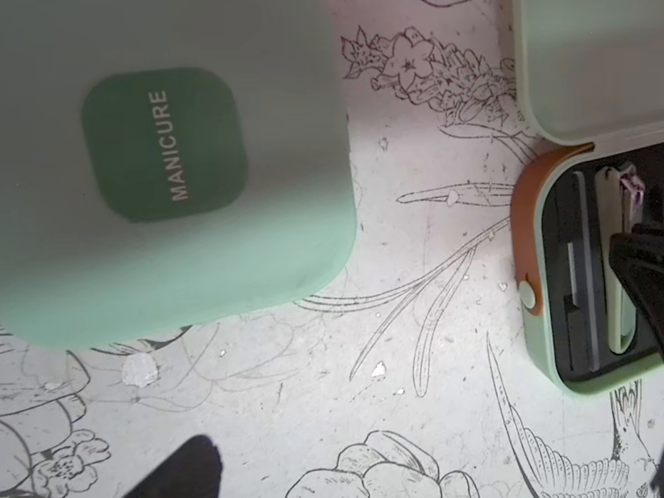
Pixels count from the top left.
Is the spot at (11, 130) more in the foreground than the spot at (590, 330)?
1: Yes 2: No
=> 1: Yes
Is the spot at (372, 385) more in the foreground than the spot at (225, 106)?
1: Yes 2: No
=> 2: No
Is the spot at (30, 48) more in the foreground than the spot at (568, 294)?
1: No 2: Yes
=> 2: Yes
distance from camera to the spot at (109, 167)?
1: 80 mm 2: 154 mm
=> 2: 154 mm
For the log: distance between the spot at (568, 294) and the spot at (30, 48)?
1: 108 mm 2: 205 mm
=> 2: 205 mm
